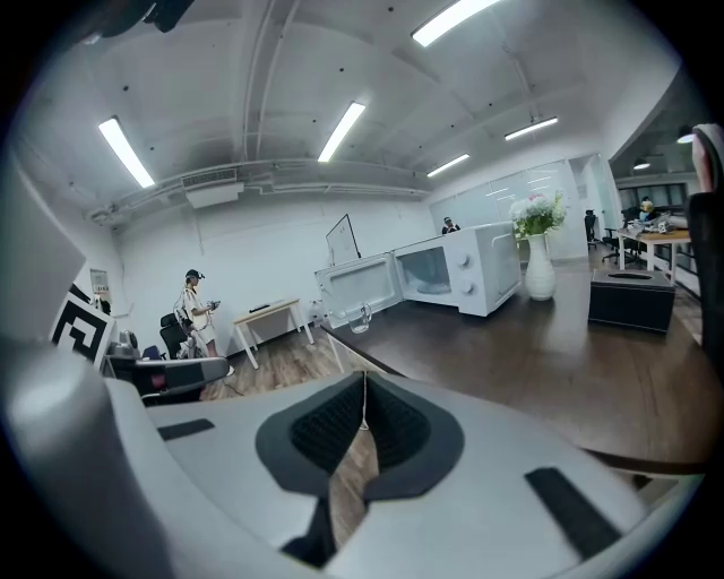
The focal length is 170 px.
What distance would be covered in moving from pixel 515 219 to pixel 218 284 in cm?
388.2

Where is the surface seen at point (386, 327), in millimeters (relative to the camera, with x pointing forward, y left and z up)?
(587, -70, -132)

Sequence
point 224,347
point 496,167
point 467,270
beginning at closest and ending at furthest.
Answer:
point 467,270
point 224,347
point 496,167

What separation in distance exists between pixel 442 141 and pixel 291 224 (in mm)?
4487

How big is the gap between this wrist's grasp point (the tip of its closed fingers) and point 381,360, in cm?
32.1

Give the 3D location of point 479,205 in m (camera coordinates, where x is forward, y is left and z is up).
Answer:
(4.064, -3.208, 2.407)

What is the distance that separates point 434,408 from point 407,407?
13mm

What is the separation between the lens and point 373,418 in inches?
3.72

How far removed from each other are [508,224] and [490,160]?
5196mm

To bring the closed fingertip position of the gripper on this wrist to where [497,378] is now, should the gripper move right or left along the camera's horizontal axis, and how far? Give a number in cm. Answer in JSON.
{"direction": "right", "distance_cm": 22.8}

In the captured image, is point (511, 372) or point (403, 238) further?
point (403, 238)

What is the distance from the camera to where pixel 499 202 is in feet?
11.76

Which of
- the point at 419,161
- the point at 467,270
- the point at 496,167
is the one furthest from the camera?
the point at 419,161

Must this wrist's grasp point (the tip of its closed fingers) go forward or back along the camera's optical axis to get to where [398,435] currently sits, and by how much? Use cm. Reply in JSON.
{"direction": "back", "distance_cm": 3.4}

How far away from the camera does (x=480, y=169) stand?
364.7 cm

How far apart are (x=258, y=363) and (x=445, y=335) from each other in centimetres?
283.1

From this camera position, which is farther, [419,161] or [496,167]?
[419,161]

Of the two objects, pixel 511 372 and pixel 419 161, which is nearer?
pixel 511 372

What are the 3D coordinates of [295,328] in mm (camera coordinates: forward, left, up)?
(3344, 1460, -807)

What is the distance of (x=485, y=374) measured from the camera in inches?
9.68

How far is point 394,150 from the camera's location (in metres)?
3.80

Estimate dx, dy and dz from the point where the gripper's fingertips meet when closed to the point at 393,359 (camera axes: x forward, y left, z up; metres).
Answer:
(0.284, -0.071, -0.114)

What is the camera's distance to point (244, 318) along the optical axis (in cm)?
213.2

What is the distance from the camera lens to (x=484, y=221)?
4.08m

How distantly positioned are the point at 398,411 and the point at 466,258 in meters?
0.43

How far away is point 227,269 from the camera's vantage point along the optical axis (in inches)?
106.10

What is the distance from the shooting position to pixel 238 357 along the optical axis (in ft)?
8.63
